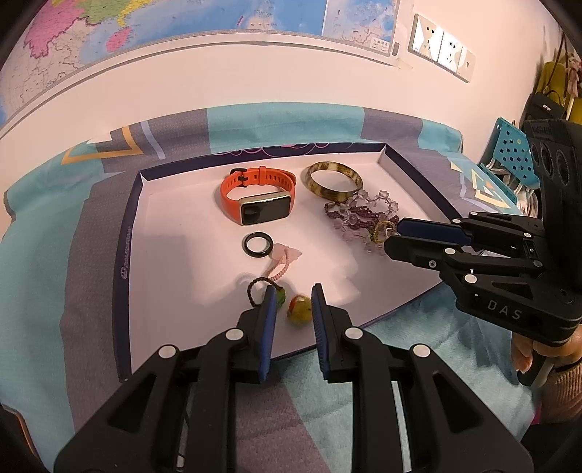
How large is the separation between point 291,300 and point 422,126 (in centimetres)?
47.3

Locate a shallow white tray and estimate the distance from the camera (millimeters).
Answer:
(174,225), 175 millimeters

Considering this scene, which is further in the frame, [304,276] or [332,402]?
[304,276]

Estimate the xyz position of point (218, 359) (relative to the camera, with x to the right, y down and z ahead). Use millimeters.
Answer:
(-25, 42, 65)

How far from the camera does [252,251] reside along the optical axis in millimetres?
163

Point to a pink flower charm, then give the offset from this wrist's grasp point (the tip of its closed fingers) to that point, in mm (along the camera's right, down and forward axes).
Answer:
[286,254], offset (-4, -21, 24)

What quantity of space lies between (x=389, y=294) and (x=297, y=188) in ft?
0.438

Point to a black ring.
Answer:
[258,245]

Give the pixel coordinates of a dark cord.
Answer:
(249, 290)

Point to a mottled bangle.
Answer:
(333,180)

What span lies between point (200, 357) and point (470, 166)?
571 millimetres

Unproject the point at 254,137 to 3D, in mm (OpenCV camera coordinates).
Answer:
(-55, -140, 297)

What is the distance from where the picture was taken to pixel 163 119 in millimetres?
234

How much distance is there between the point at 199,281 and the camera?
0.477ft

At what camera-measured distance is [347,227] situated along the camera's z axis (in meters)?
0.193

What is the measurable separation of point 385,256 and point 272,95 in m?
0.267

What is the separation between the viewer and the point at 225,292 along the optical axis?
143 mm

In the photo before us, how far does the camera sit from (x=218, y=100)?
25.8cm

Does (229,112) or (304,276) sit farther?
(229,112)

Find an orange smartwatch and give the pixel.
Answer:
(255, 194)

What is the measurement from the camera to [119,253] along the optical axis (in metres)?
0.118

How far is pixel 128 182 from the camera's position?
0.206 m

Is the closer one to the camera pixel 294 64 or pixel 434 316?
pixel 434 316
